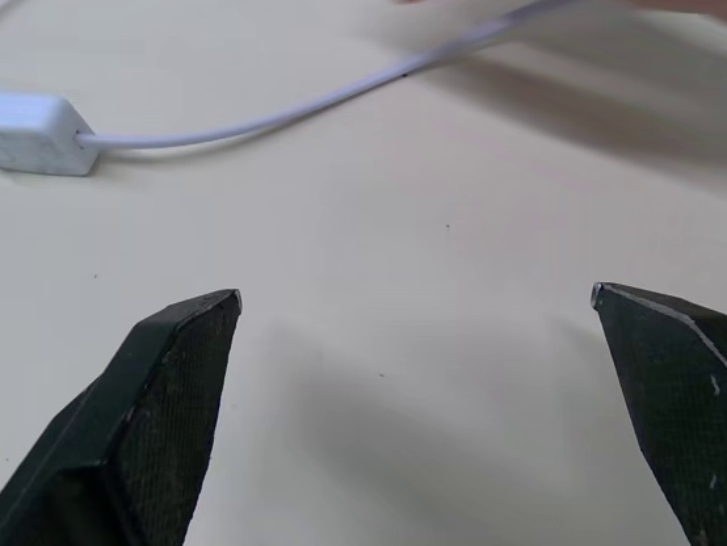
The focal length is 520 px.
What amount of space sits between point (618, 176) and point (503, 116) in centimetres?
4.3

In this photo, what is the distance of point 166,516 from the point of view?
0.226 ft

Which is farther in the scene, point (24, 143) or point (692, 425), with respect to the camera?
point (24, 143)

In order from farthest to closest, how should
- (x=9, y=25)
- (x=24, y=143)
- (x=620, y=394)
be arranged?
(x=9, y=25), (x=24, y=143), (x=620, y=394)

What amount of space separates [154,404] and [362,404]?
0.06 metres

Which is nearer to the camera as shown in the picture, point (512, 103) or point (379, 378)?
point (379, 378)

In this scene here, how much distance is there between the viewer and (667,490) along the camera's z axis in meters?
0.08

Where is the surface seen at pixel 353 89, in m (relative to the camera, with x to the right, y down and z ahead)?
(-0.003, -0.064, 0.180)

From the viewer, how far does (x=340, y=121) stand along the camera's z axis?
6.95 inches

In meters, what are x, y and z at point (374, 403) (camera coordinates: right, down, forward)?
(0.002, 0.029, 0.117)

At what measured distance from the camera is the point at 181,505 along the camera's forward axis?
7.4 cm

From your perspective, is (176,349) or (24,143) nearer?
(176,349)

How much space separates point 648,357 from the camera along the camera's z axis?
84 mm

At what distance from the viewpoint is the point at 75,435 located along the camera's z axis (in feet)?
0.20

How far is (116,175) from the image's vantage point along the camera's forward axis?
168 millimetres

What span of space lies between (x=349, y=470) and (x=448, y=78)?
0.14m

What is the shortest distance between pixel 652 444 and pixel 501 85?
5.43 inches

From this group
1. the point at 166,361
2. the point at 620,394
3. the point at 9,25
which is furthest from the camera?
the point at 9,25

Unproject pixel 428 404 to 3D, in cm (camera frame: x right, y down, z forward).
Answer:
(1.5, 3.0, 11.8)

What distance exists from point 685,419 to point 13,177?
0.20 meters

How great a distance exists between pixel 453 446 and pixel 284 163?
103 mm

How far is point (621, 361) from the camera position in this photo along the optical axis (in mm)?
93

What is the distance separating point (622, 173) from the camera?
16.5 cm
